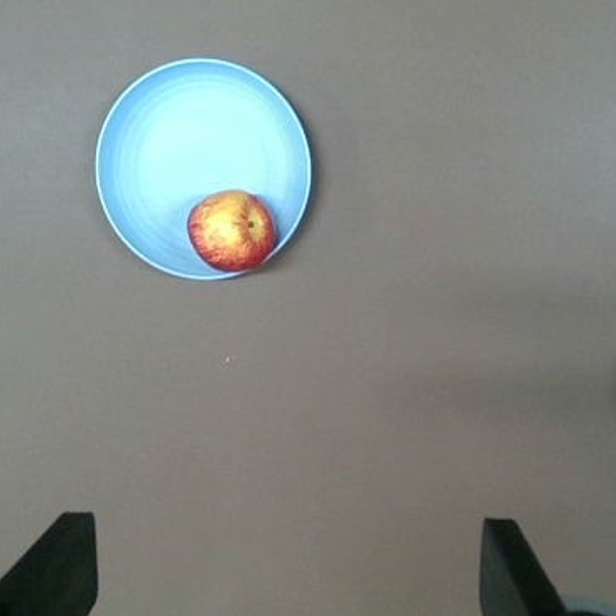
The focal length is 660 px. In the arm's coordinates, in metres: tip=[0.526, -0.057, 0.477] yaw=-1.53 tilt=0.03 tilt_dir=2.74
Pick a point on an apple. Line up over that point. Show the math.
Apple: pixel (232, 230)
Going straight down, the gripper lands at: (328, 314)
Offset right in the picture ≈ -0.081 m
Offset up in the picture ≈ 0.083 m
Picture right, in the arm's axes = (cos(yaw), sin(yaw)) = (cos(-1.53), sin(-1.53)) = (0.041, -0.999)
Picture up, in the arm's axes = (-sin(yaw), cos(yaw)) = (0.999, 0.041)
Move = offset right × picture right + offset up × picture up = -0.081 × (0.041, -0.999) + 0.083 × (0.999, 0.041) = (0.080, 0.084) m
Goal = tip + move = (0.526, -0.057) + (0.080, 0.084) = (0.606, 0.027) m
Length of the move = √(0.080² + 0.084²) = 0.116 m
Lined up before the move (within 0.02 m)? 0.116 ≥ 0.02, so no
